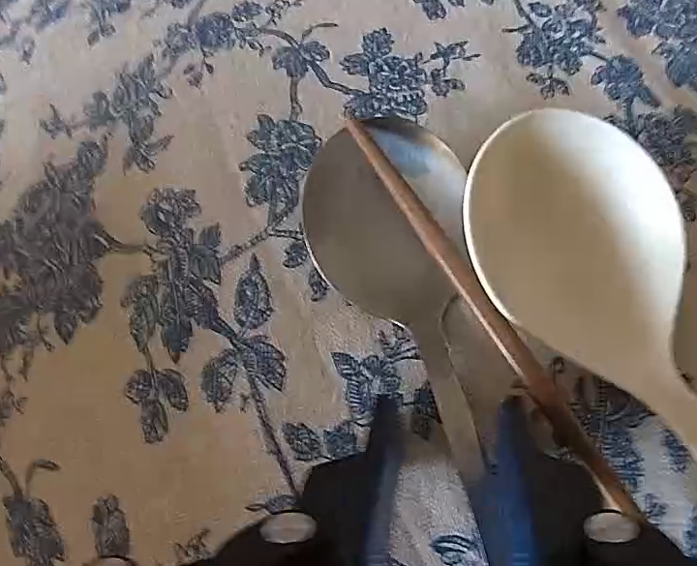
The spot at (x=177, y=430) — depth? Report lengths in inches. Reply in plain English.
Measured from the camera, the spot at (x=177, y=430) is 5.4in away.

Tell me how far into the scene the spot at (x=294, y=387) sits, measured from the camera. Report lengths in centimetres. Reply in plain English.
The camera is separated from the spot at (x=294, y=387) by 13.8cm.

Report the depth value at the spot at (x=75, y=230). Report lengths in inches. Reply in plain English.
The spot at (x=75, y=230) is at a depth of 6.6in.

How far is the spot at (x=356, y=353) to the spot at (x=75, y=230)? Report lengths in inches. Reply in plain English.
In the real scene, the spot at (x=356, y=353) and the spot at (x=75, y=230) are separated by 3.8in, point to point.

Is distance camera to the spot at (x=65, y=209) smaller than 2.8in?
no

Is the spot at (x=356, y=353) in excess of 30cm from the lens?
no

